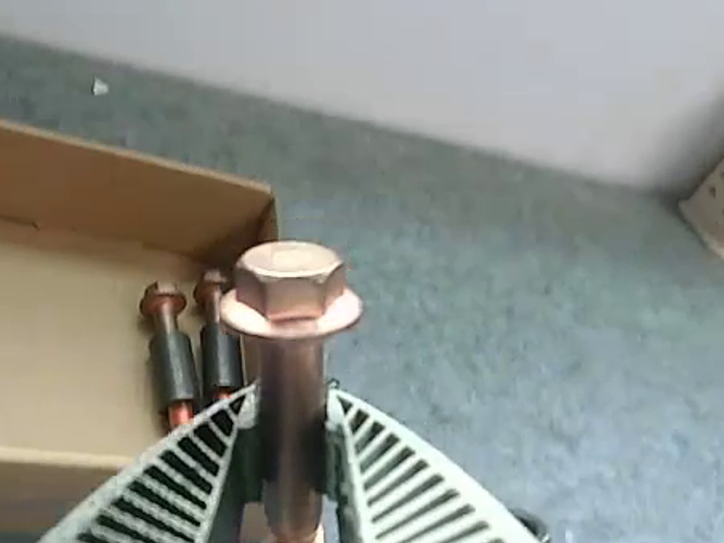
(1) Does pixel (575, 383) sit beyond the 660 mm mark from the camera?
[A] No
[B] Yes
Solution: A
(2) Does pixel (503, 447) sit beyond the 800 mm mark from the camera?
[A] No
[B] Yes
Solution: A
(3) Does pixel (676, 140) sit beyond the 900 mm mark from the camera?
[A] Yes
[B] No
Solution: B
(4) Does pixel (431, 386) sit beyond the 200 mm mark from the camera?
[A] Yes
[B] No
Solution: A
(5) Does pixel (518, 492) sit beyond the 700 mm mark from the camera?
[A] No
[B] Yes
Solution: A
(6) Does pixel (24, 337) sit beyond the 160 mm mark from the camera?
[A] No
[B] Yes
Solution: B
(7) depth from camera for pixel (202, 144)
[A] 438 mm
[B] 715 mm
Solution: A
